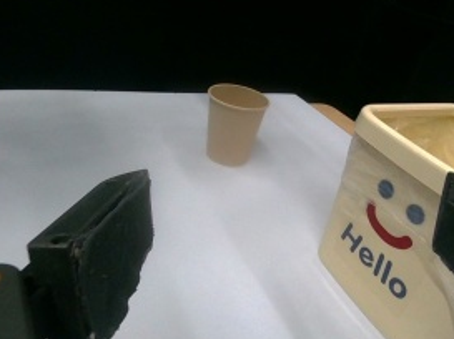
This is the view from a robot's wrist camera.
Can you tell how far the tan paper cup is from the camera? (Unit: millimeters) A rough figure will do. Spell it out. Four hundred nine millimetres
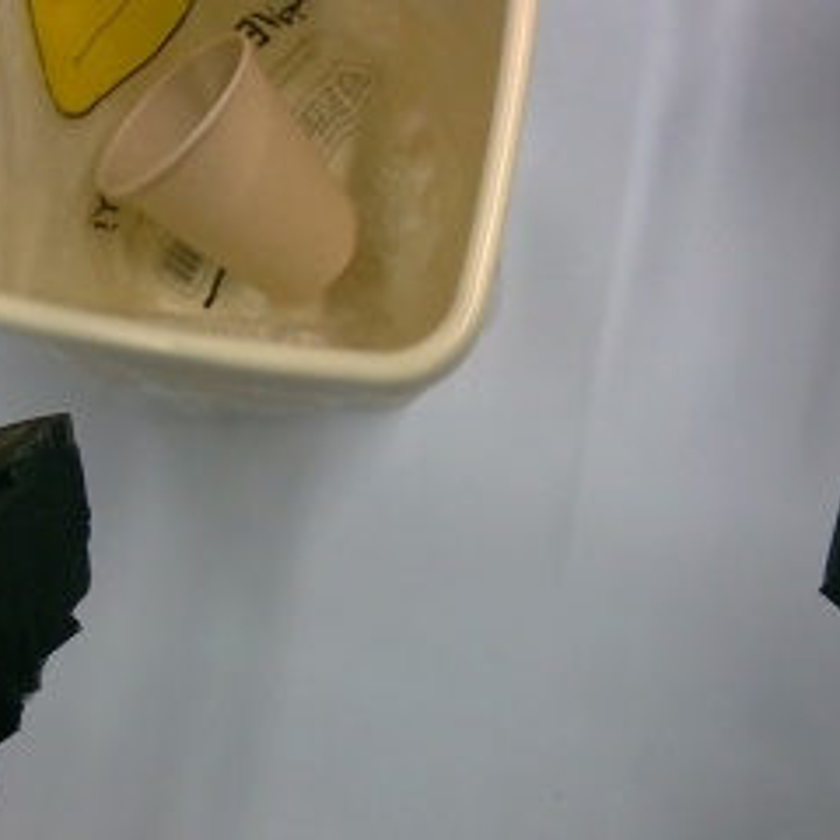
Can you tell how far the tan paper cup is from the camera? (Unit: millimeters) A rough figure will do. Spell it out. Two hundred fifty-one millimetres
